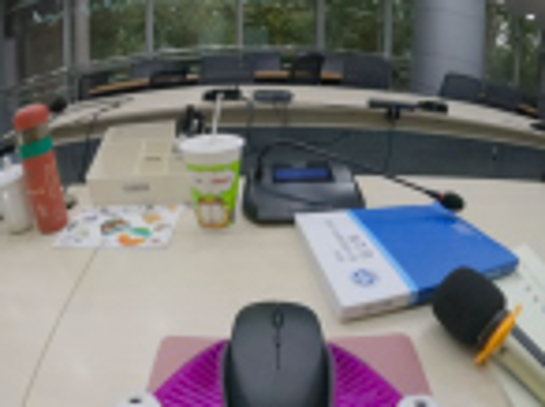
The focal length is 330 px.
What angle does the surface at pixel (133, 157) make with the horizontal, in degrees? 29
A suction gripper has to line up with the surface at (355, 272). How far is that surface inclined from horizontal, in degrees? 2
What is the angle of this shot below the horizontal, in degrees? 27
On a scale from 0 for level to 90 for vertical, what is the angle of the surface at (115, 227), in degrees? 1
